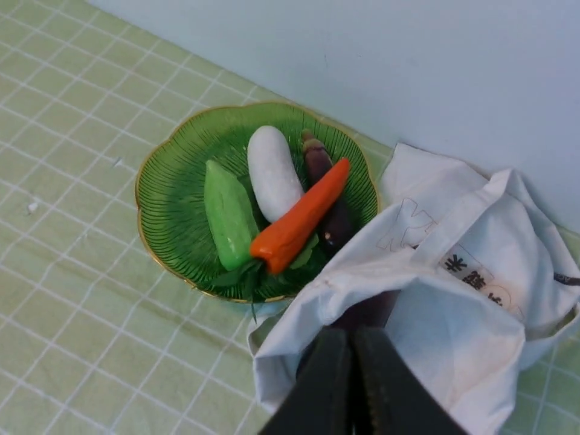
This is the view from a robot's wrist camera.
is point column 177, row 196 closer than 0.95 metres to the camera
Yes
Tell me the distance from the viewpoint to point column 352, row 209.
0.599 metres
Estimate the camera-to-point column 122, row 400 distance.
0.504 metres
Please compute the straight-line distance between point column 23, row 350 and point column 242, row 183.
0.267 metres
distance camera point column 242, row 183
0.616 metres
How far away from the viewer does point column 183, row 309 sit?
0.549 metres
